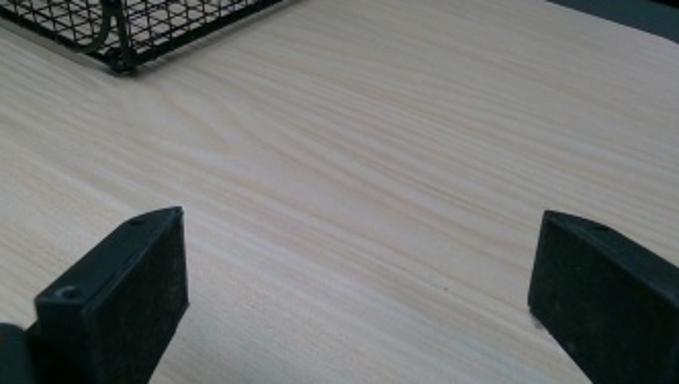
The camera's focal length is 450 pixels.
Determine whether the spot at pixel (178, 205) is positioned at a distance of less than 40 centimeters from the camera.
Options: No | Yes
Yes
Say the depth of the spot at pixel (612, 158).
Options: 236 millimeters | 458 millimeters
236 millimeters
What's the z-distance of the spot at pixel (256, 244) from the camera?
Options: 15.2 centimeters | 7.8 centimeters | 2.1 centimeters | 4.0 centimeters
15.2 centimeters
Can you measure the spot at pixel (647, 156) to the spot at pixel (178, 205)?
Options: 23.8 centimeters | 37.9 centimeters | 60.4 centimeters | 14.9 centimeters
23.8 centimeters
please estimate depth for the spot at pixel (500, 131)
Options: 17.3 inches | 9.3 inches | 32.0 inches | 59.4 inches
9.3 inches
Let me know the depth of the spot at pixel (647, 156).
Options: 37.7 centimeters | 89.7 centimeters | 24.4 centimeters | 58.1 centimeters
24.4 centimeters
